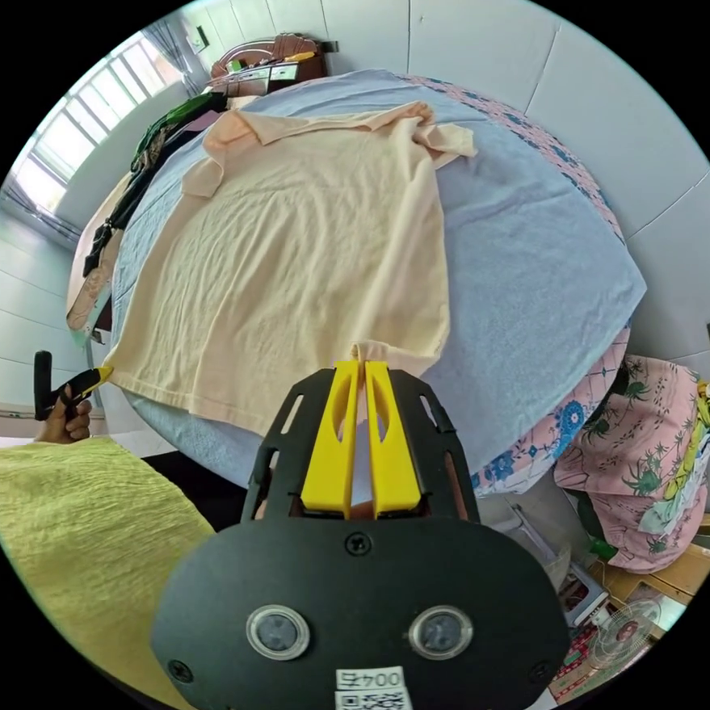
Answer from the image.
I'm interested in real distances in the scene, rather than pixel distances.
### Give me the direct distance from point (338,323) to point (354,322).
2.0 centimeters

### please estimate depth for point (338,323)
28.5 centimeters

### Checking: how far is point (284,245) from my camera right now?
32.3 centimeters

### how far point (442,183) from point (430,277)
21.0 centimeters

### i need the depth for point (527,230)
29.2 centimeters

### how far point (312,348) from point (527,230)
41.0 centimeters

### Depth to point (430,277), please.
28.2 centimeters

### Work out how far point (354,322) is from the camera's viewpoint.
28.2 centimeters

